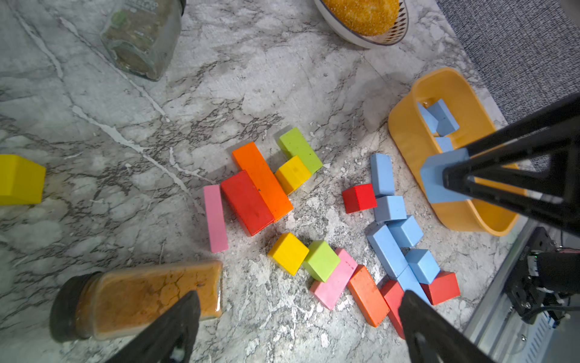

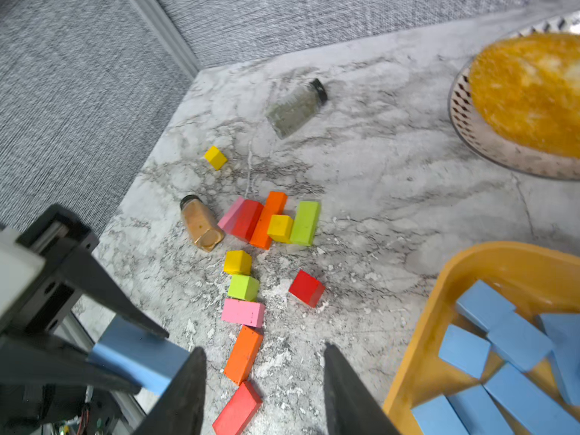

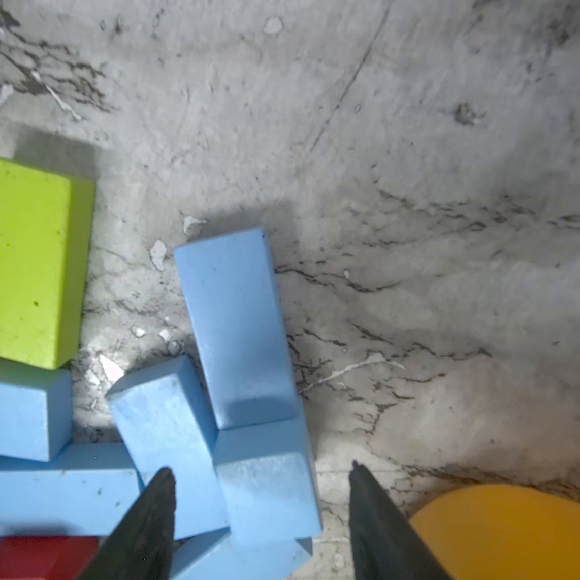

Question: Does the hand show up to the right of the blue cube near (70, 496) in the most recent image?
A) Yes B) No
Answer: A

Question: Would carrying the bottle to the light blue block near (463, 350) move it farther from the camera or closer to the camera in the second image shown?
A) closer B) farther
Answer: A

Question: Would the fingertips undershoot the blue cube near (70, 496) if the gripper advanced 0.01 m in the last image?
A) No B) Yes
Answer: B

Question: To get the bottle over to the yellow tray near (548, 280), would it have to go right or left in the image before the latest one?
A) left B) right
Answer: B

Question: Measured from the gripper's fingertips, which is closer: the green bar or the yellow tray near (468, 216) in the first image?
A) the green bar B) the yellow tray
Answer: A

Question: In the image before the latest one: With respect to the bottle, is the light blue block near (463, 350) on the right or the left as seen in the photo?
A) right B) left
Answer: A

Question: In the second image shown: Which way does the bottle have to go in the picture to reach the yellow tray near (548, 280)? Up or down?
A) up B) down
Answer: B

